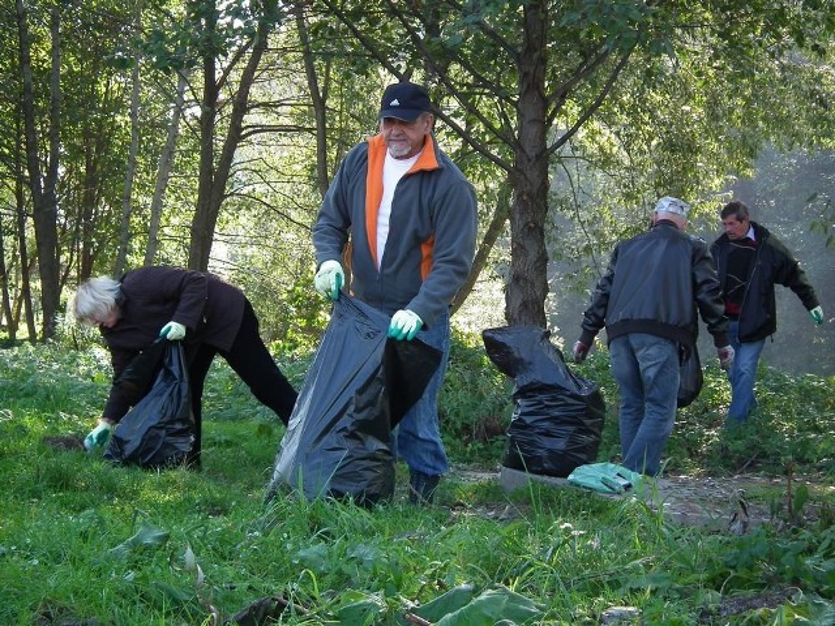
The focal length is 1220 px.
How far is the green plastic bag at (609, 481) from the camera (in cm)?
569.5
